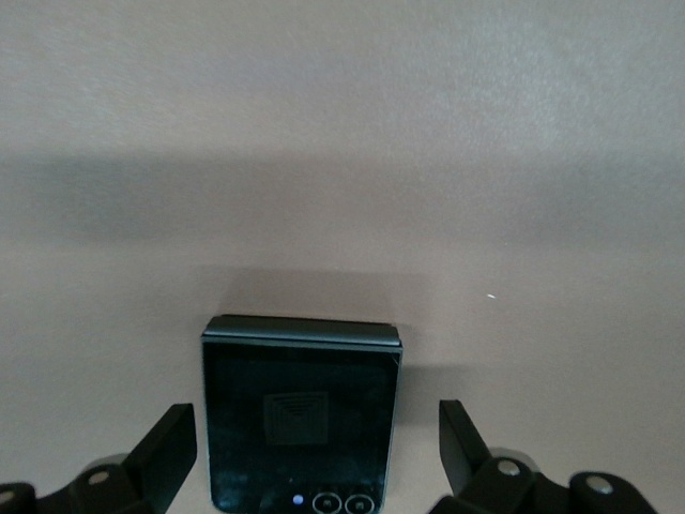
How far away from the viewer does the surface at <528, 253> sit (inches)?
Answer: 6.0
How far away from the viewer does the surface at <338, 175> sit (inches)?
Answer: 5.7
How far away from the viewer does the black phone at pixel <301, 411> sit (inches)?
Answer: 5.9
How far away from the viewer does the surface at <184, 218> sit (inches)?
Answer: 5.9
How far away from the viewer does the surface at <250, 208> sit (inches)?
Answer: 5.8
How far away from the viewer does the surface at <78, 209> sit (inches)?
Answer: 5.8
